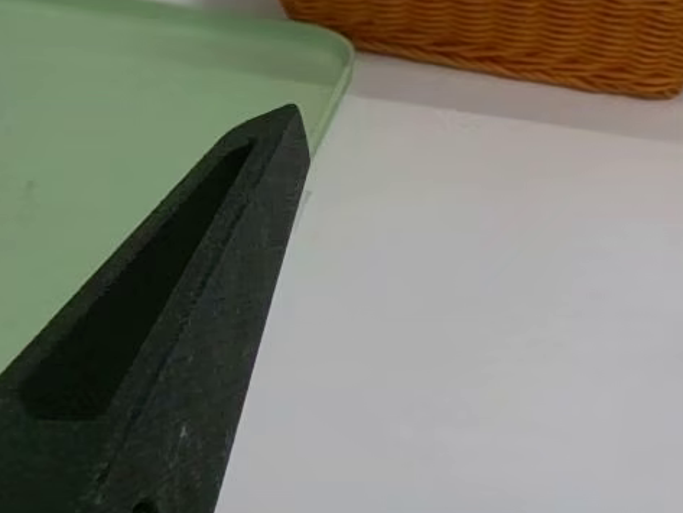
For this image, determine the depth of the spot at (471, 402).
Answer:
33.4 cm
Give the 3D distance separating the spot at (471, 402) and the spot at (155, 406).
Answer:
26.2 cm
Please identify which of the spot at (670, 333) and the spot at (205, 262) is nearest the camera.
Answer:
The spot at (205, 262)
